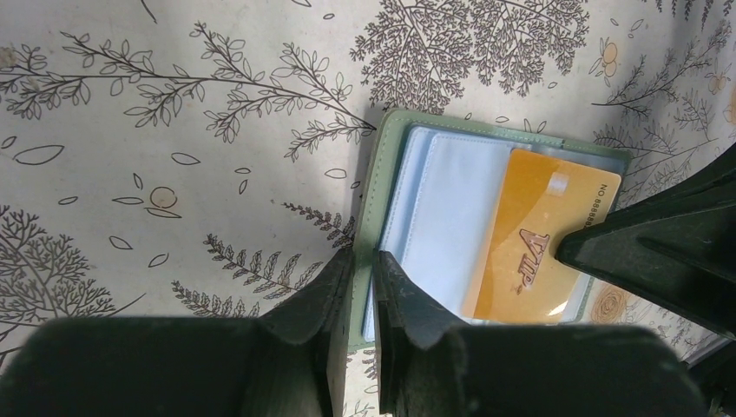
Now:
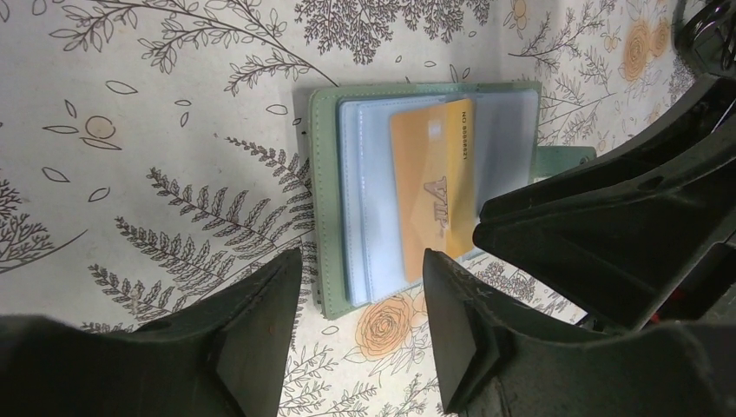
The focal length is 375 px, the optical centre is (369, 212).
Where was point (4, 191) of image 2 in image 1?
[75, 259]
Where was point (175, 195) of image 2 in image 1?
[229, 260]
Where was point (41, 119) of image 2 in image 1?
[111, 192]
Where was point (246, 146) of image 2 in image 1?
[302, 211]
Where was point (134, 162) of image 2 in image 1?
[192, 229]
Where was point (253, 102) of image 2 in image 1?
[312, 167]
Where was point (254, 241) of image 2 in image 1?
hidden
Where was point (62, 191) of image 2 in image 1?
[126, 258]
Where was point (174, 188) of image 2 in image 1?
[229, 253]
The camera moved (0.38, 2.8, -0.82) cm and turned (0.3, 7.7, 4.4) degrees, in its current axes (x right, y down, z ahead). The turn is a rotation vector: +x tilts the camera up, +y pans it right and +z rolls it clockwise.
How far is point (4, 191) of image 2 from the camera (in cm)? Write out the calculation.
In image 1: (75, 259)
Lens distortion: small
With the camera's turn undone = (75, 259) rotated by (-0.3, -7.7, -4.4) degrees = (-11, 295)
Shift in y = 295 - 191 = 104 px
Pixels from centre = 295 - 212 = 83 px
Depth = (focal length · move down - pixels from centre · move ahead) / shift = (375 · 2.8 - 83 · (-0.82)) / 104 = (1050 - (-68.06)) / 104 = 1118.06 / 104 = 10.8 cm
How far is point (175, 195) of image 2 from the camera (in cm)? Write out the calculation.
In image 1: (229, 260)
Lens distortion: small
With the camera's turn undone = (229, 260) rotated by (-0.3, -7.7, -4.4) degrees = (173, 278)
Shift in y = 278 - 195 = 83 px
Pixels from centre = 278 - 212 = 66 px
Depth = (focal length · move down - pixels from centre · move ahead) / shift = (375 · 2.8 - 66 · (-0.82)) / 83 = (1050 - (-54.12)) / 83 = 1104.12 / 83 = 13.3 cm
